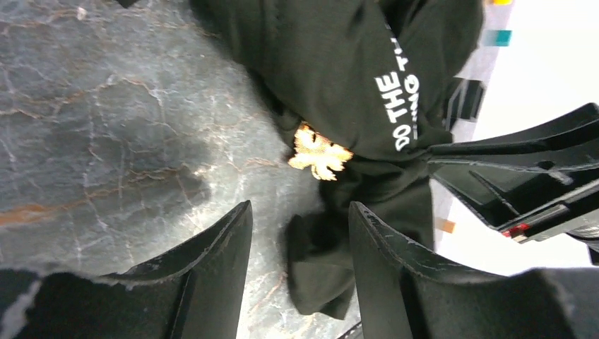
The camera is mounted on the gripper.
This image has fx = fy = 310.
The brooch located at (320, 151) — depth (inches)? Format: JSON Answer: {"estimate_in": 7.6}
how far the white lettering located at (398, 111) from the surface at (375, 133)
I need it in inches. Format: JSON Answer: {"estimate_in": 0.9}
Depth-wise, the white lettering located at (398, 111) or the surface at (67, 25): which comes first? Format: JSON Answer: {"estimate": "surface at (67, 25)"}
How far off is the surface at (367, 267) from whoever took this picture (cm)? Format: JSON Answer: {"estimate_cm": 10.0}
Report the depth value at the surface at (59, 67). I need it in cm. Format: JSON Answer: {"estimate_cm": 9.1}
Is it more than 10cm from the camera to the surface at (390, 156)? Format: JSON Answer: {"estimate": true}
